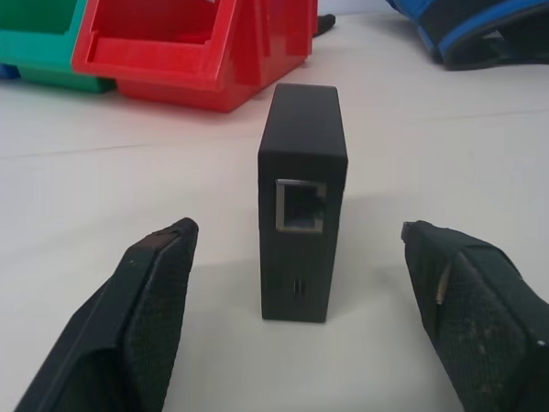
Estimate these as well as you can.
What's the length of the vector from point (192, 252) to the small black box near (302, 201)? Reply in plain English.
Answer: Roughly 38 mm.
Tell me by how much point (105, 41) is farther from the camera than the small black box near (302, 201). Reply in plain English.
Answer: I'd say 169 mm.
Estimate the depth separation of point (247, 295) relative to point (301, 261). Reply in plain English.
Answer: Roughly 26 mm.
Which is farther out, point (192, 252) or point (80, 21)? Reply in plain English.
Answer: Point (80, 21), it's more distant.
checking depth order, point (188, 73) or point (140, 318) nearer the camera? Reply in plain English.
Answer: That's point (140, 318).
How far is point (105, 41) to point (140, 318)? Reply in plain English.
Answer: Roughly 255 mm.
